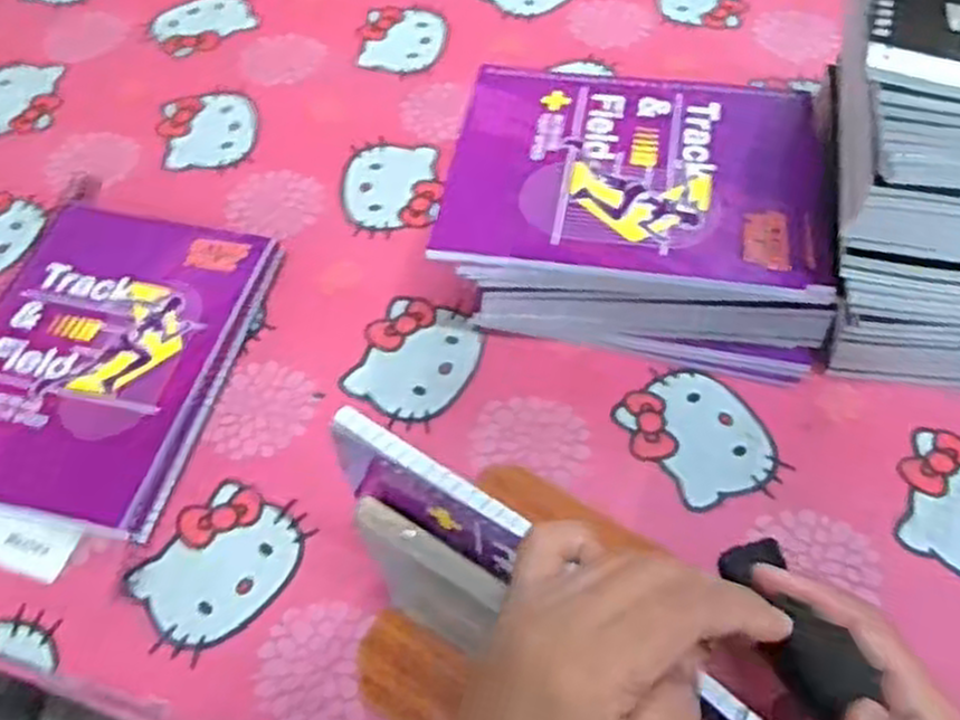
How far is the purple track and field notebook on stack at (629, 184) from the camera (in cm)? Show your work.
Edge pixels: (448, 169), (833, 200)
Physical size ≈ 21.9 cm
Size in the image = √((833 - 448)² + (200 - 169)²) = 386 px
Focal length ≈ 870 px
Distance from the camera = focal length · physical size / size in the image = 870 · 21.9 / 386 = 49.4 cm
